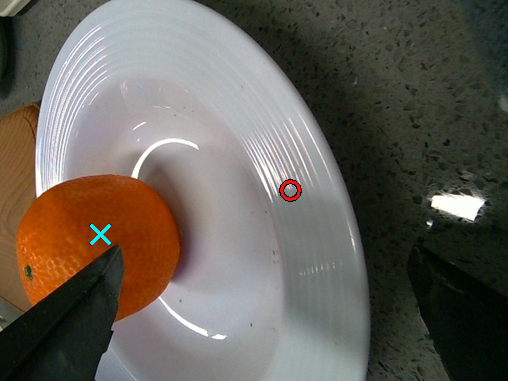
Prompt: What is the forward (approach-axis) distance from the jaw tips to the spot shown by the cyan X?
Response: ~3.7 cm

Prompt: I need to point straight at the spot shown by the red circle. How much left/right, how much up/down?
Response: Right: 1.1 cm, up: 1.4 cm

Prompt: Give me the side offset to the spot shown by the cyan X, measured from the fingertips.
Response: Left: 6.2 cm

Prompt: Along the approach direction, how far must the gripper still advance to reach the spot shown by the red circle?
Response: ~1.3 cm

